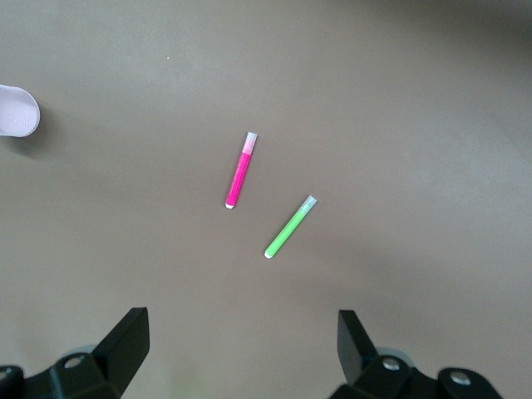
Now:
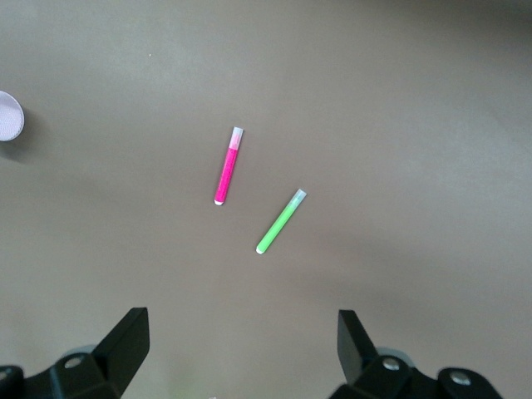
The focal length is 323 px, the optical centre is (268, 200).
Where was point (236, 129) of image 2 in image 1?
[250, 134]
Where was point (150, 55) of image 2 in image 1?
[168, 58]
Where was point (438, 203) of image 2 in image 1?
[446, 214]
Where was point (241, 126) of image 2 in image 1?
[255, 131]
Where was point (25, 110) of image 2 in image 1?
[41, 107]
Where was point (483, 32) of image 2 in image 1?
[495, 49]
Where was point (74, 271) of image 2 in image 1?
[81, 269]
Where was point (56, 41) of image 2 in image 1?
[75, 40]
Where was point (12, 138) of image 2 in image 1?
[26, 134]
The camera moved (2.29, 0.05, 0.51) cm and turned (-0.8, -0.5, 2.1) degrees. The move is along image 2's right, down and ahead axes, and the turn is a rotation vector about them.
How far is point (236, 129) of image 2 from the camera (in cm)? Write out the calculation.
Match in image 1: (250, 134)
Lens distortion: small
Corrected for the turn = (250, 134) rotated by (0.8, 0.5, -2.1) degrees = (250, 130)
Shift in x = 250 - 236 = 14 px
Pixels from centre = 250 - 268 = -18 px
Depth = (focal length × move right - pixels from centre × move ahead) / shift = (323 × 2.29 - (-18) × 0.51) / 14 = (739.67 - (-9.18)) / 14 = 748.85 / 14 = 53.5 cm
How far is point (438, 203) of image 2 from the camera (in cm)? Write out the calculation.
Match in image 1: (446, 214)
Lens distortion: small
Corrected for the turn = (446, 214) rotated by (0.8, 0.5, -2.1) degrees = (450, 203)
Shift in x = 450 - 438 = 12 px
Pixels from centre = 450 - 268 = 182 px
Depth = (focal length × move right - pixels from centre × move ahead) / shift = (323 × 2.29 - 182 × 0.51) / 12 = (739.67 - 92.82) / 12 = 646.85 / 12 = 53.9 cm
